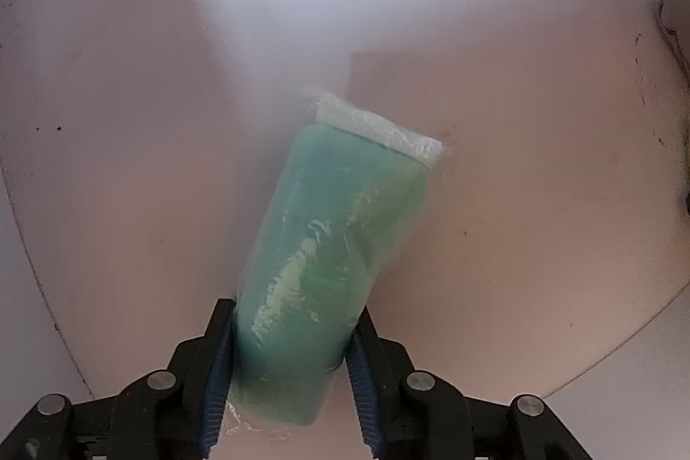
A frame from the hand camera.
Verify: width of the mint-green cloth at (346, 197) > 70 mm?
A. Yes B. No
B.
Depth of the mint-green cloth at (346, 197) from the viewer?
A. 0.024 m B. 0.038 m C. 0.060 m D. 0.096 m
D.
